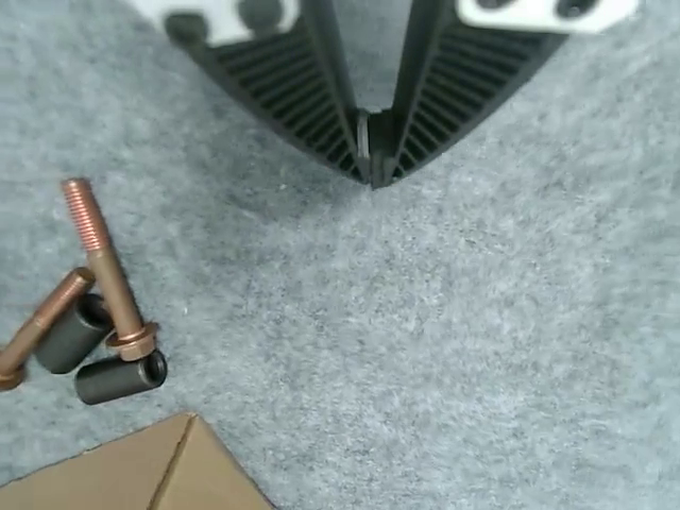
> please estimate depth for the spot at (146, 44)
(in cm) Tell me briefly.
16 cm, roughly.
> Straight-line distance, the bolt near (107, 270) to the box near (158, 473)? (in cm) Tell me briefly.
Around 8 cm.
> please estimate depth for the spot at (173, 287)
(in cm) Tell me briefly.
Looks like 20 cm.
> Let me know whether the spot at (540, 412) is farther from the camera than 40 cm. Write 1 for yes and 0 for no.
0
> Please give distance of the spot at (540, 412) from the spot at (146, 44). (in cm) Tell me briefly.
I get 22 cm.
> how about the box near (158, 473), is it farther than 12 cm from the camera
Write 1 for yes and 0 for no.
1
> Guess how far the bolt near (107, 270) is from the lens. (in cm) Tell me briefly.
The bolt near (107, 270) sits about 19 cm away.
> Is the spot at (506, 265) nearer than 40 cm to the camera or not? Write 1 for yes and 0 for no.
1
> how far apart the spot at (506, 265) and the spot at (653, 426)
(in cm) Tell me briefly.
It's about 11 cm.
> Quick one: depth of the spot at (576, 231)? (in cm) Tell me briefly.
Roughly 18 cm.
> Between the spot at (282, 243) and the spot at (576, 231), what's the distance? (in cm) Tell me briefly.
Just about 11 cm.
